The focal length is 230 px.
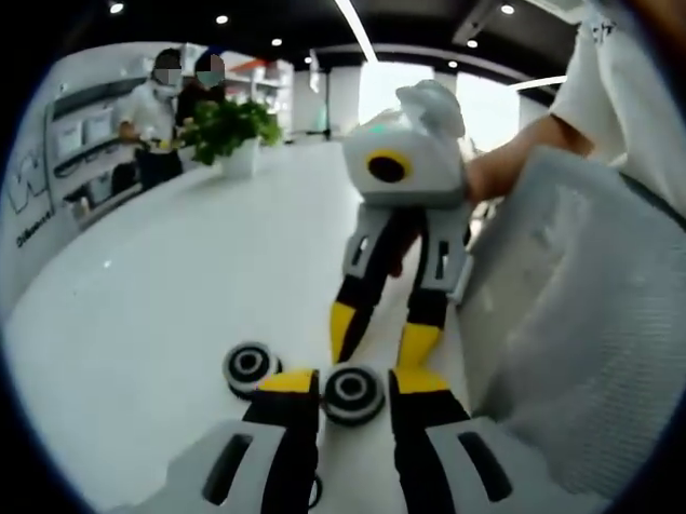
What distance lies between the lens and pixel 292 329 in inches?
7.32

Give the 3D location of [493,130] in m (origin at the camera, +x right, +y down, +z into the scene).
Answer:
(3.229, -2.791, 3.647)

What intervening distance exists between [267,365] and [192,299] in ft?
0.458

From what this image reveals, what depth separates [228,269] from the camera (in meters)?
0.259

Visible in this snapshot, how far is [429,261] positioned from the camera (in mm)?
138

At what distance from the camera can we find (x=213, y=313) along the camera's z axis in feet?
0.644

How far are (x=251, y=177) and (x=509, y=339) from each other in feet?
2.508

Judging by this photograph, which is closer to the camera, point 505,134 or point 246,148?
point 246,148

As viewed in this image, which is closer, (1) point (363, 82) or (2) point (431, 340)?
(2) point (431, 340)

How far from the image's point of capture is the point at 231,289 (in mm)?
227

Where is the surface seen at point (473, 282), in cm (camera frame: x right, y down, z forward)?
(14.3, 2.7, 22.2)

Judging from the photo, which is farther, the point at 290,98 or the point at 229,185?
the point at 290,98

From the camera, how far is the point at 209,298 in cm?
21.5

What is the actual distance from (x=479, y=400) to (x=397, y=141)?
193 millimetres

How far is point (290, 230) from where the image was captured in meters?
0.343

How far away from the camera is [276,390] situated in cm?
8.4

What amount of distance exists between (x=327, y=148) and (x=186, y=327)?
4.308 ft

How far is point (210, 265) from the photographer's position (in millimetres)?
266

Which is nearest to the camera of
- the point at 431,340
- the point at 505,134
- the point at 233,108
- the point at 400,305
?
the point at 431,340

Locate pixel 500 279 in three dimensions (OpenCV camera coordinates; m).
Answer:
(0.153, 0.021, 0.186)

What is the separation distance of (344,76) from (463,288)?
5.476 m

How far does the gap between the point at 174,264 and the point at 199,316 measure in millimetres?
136

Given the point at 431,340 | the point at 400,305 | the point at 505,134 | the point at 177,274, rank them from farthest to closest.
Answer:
the point at 505,134
the point at 177,274
the point at 400,305
the point at 431,340
